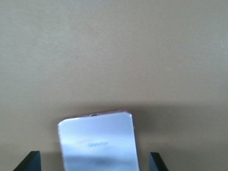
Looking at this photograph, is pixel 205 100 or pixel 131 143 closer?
pixel 131 143

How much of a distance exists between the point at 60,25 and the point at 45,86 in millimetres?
65

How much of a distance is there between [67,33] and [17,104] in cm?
8.9

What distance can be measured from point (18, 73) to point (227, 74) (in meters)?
0.222

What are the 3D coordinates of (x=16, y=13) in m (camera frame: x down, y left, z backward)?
(-0.073, 0.098, -0.184)

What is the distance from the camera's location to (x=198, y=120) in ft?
0.667

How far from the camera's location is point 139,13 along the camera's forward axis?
7.66 inches

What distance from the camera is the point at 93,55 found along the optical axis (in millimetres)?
192

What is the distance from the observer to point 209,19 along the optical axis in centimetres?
20.1

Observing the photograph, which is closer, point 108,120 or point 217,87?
point 108,120

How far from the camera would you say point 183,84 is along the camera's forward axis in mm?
201

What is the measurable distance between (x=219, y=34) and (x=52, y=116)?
7.85 inches

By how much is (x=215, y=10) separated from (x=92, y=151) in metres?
0.195

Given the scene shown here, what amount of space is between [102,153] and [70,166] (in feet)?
0.109

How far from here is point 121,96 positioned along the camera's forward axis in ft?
0.642

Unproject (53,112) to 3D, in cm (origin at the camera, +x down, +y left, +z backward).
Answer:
(2.8, 6.3, -19.0)

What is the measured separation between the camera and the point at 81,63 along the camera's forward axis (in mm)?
191

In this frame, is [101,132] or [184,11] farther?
[184,11]

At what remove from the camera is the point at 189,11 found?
199mm

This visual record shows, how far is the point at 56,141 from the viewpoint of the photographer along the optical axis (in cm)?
19.2

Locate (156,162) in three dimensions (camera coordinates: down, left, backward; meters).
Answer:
(0.054, -0.030, -0.128)
